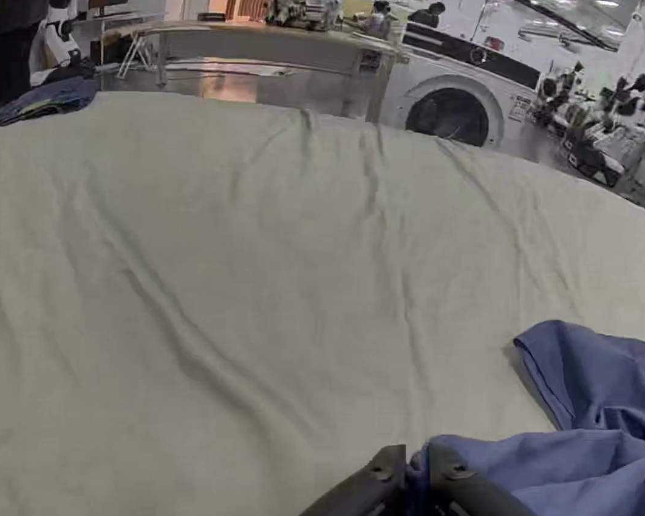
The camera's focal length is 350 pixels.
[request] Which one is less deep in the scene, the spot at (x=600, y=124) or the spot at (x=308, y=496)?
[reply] The spot at (x=308, y=496)
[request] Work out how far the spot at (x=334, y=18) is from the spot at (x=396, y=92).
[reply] 36.9 centimetres
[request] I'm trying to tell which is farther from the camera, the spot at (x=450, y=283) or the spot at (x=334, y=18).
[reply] The spot at (x=334, y=18)
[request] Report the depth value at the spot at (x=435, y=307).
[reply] 31.1 centimetres
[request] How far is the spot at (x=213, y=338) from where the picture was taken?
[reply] 25.4 centimetres
